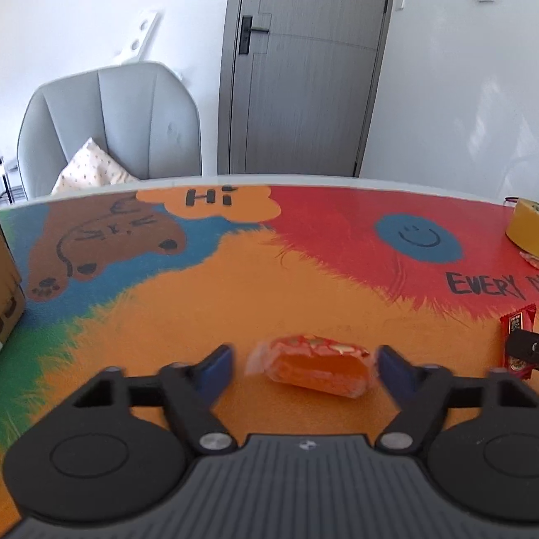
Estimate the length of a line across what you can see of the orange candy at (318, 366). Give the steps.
Real size ≈ 2.5 cm
Edges: (314, 389), (325, 338)
Apparent size = √((325 − 314)² + (389 − 338)²) = 52 px
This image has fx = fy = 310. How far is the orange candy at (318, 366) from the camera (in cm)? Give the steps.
Distance from the camera = focal length × real size / apparent size = 310 × 2.5 / 52 = 14.9 cm
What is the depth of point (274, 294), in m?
0.208
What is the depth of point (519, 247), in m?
0.320
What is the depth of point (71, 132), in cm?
50.5
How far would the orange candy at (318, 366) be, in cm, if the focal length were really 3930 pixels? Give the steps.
Distance from the camera = focal length × real size / apparent size = 3930 × 2.5 / 52 = 188.9 cm
